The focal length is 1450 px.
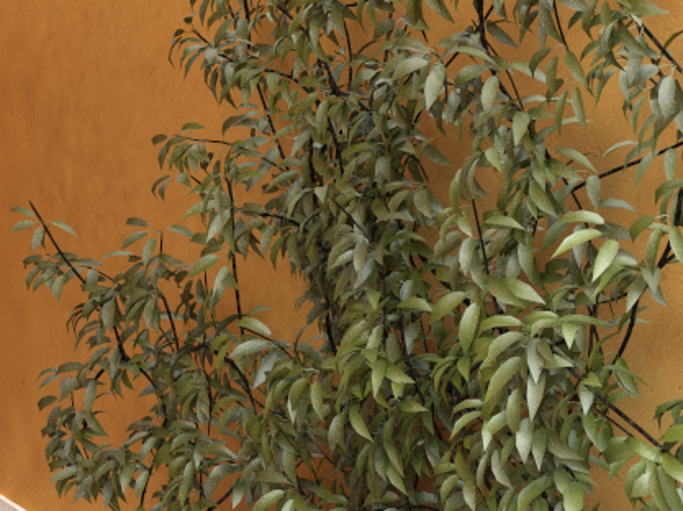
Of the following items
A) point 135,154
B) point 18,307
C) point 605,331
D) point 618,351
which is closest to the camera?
point 618,351

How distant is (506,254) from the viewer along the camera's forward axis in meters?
2.70

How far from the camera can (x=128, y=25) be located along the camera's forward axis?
4.19 m

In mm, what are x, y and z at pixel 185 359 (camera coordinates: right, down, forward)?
(-342, 227, 3206)

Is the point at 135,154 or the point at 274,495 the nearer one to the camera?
the point at 274,495

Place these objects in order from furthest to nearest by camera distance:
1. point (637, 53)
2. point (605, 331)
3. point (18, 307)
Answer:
1. point (18, 307)
2. point (605, 331)
3. point (637, 53)

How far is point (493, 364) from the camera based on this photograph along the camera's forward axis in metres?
2.38

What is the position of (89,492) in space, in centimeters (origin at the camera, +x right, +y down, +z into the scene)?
(-62, 58, 359)

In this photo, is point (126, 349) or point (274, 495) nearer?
point (274, 495)

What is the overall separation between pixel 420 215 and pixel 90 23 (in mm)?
2094

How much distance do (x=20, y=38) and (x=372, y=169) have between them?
2.37 metres

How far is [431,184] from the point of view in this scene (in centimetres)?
314

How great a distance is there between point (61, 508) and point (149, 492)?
1.99ft

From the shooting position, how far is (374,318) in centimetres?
253

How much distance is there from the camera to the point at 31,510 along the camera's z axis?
16.0 feet

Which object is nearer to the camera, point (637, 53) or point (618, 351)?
point (637, 53)

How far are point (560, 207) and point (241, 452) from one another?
0.81 meters

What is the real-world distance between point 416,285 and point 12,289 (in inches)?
97.9

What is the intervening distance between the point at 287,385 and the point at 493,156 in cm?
72

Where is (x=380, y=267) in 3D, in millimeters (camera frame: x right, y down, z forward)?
(74, 22, 2825)

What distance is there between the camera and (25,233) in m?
4.83

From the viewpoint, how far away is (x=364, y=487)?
10.2 ft

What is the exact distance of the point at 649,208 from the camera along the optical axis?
105 inches
